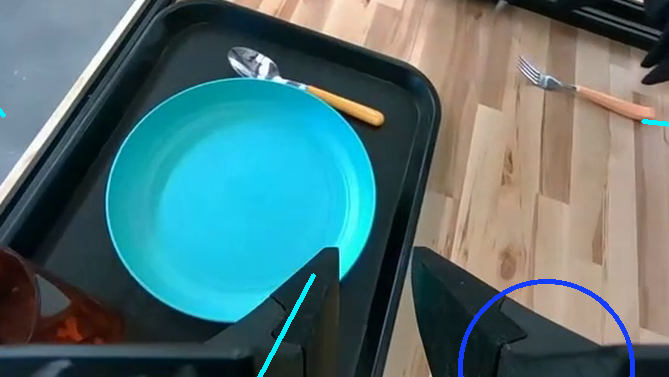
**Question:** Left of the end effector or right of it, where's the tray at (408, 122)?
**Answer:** Right.

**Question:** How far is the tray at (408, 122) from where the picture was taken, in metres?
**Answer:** Approximately 0.477 m.

